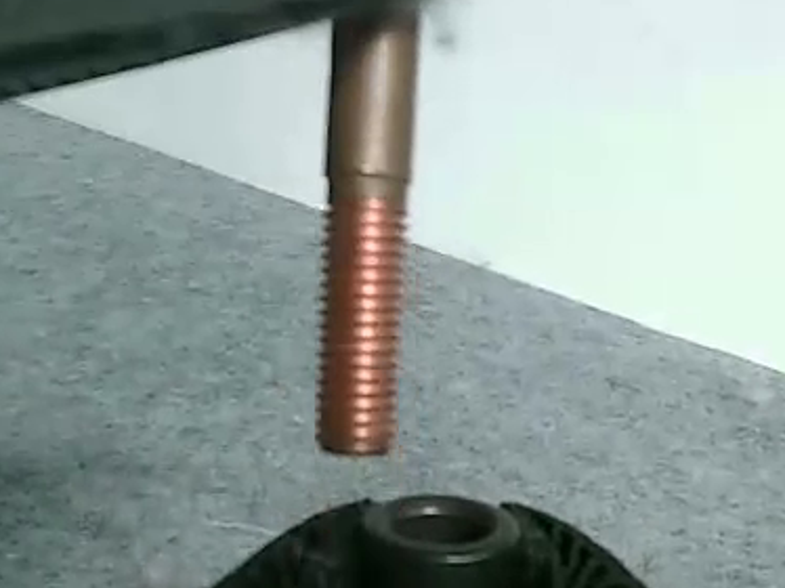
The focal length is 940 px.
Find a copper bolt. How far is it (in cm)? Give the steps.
Location: (374, 49)
Edges: (353, 455), (377, 14)
Apparent size = sqrt((377 - 353)^2 + (455 - 14)^2) = 442 px
Physical size ≈ 5.2 cm
Depth = focal length * physical size / apparent size = 940 * 5.2 / 442 = 11.1 cm
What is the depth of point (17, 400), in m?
0.342
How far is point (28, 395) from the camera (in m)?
0.346
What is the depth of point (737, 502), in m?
0.369
